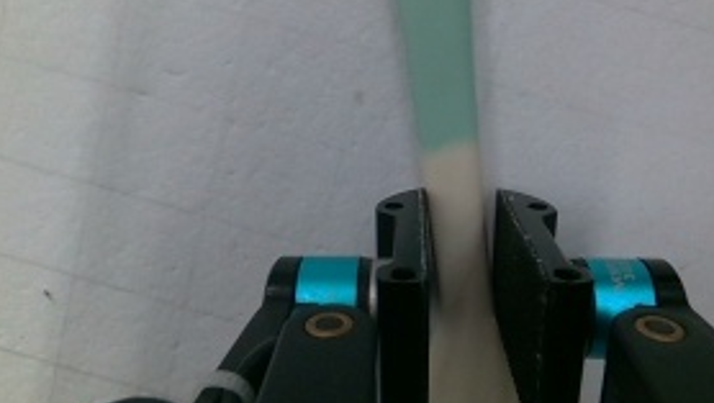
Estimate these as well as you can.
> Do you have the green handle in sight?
Yes
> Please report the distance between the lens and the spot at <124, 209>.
11.7 cm
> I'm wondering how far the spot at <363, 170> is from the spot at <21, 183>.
7.0 cm
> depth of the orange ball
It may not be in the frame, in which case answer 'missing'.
missing
